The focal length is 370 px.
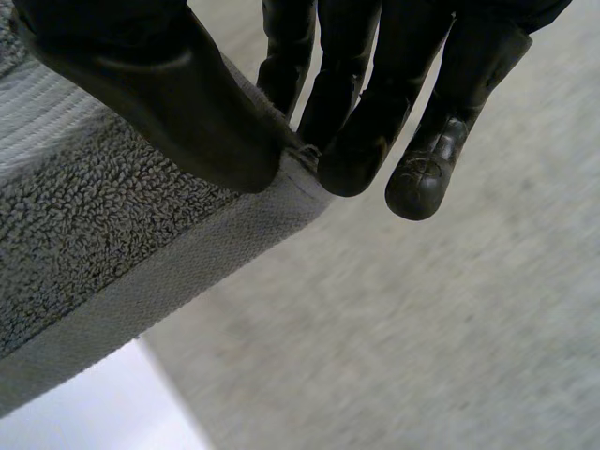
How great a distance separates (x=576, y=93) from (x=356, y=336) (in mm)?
484

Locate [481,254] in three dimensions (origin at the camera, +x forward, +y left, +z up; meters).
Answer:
(0.554, -0.278, -0.049)

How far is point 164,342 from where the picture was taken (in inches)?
24.47

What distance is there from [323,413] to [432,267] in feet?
0.947

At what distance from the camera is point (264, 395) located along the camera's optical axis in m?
0.599

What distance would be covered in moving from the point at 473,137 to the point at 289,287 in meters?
0.365

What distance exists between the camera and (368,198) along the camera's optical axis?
57.6cm

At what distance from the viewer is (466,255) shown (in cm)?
55.7

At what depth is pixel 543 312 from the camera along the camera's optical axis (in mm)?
542

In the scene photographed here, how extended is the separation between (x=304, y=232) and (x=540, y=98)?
40.3cm

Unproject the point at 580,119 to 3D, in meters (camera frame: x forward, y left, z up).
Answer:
(0.532, -0.413, 0.149)

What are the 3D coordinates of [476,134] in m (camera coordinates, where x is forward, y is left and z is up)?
(0.552, -0.271, 0.131)

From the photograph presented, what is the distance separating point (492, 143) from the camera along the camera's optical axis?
54.9 centimetres

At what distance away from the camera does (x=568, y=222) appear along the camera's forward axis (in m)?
0.536

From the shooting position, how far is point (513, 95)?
54.4cm

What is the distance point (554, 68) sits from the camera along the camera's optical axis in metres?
0.535

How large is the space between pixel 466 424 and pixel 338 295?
0.272 metres

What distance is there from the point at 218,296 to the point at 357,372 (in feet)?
0.830
